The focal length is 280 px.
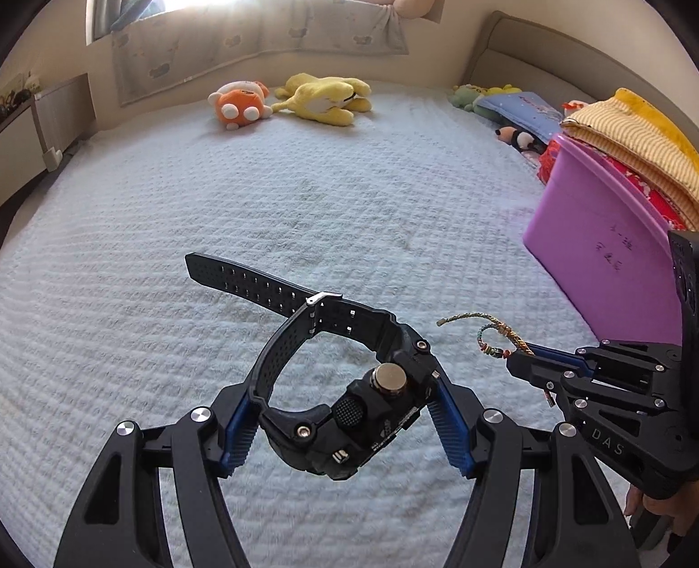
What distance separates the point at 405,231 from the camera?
0.34m

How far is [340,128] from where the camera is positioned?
54.5 cm

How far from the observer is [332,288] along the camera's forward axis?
27.1cm

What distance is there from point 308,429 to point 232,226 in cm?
29.4

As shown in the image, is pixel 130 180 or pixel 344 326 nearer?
pixel 344 326

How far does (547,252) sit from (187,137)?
72.3 cm

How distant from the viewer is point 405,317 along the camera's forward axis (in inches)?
10.13

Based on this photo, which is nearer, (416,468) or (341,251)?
(416,468)

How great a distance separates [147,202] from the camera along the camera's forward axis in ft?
1.06

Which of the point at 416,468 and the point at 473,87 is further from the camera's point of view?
the point at 473,87

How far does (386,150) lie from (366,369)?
1.408 feet

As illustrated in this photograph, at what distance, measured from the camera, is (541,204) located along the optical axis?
0.33 metres

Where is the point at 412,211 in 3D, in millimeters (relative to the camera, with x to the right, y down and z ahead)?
(89, -102, 375)

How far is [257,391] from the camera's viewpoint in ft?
0.27

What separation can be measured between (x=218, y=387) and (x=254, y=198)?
25.2 centimetres

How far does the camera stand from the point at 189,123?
53.4cm

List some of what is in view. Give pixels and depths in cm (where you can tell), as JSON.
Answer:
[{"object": "chunky black rubber-strapped watch", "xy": [347, 394]}, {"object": "bed", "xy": [302, 192], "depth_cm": 36.5}, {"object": "purple plastic box", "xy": [604, 250]}]

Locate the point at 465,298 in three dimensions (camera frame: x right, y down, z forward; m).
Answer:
(0.127, 0.015, 0.284)
